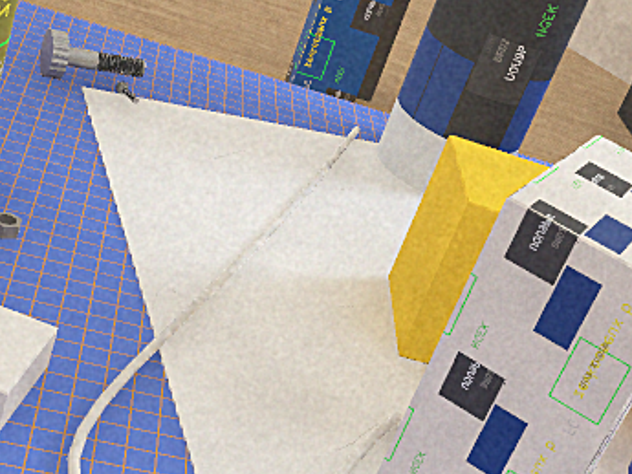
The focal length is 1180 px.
pixel (x=376, y=304) camera distance ... 62 cm
depth reading for pixel (x=195, y=140) ... 71 cm
lens-to-pixel (x=96, y=302) distance ... 54 cm
3D dist pixel (x=345, y=268) to pixel (x=376, y=304) ... 3 cm
distance pixel (x=508, y=365) to pixel (x=2, y=328) ... 20 cm
proximity winner pixel (x=345, y=268) vs pixel (x=2, y=328) ... pixel (x=2, y=328)
